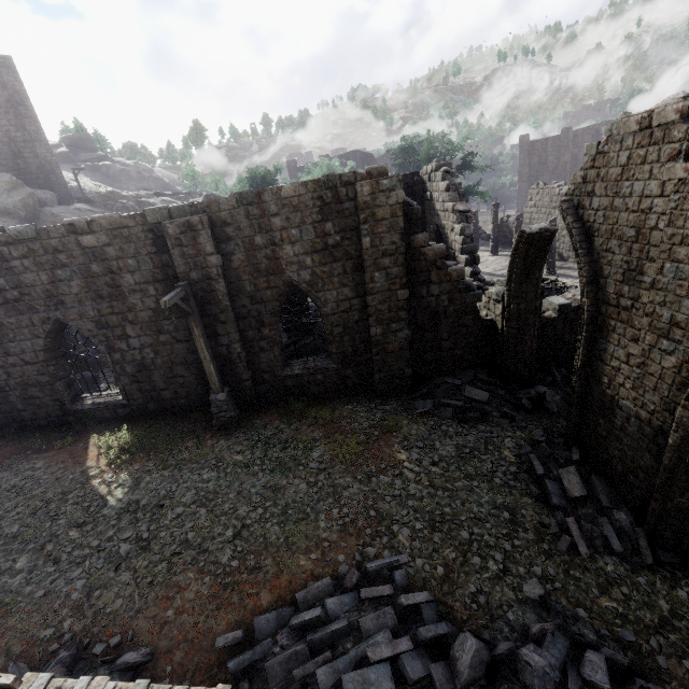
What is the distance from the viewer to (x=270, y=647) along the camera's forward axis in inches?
226

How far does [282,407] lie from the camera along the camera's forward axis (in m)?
12.2

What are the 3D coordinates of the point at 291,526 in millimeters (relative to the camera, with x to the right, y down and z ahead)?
(-1198, 4101, 7742)

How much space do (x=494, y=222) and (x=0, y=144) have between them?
4615 cm

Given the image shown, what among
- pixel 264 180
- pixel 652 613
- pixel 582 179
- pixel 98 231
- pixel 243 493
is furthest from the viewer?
pixel 264 180

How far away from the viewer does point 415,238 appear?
34.8ft

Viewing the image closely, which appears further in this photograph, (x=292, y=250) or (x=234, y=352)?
(x=234, y=352)

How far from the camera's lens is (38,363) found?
11406mm

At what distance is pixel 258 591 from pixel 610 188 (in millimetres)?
10205

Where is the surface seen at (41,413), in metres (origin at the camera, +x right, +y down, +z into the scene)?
(-10.70, 2.45, 12.16)

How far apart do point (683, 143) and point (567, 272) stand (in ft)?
58.7

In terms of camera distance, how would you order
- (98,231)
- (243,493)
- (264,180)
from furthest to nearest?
(264,180), (98,231), (243,493)

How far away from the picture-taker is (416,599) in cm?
614

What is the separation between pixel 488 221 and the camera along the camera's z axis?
68.1 meters

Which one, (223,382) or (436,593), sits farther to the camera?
(223,382)

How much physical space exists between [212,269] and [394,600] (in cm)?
933

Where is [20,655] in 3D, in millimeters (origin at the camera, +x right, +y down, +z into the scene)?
(-5488, 5269, 5844)

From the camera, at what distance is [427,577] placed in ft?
21.9

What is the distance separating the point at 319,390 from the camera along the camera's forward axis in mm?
12562

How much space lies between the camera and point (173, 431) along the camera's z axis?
11.4 m

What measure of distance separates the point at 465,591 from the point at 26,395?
1458 cm

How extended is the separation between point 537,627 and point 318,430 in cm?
685

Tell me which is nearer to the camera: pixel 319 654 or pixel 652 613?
pixel 319 654
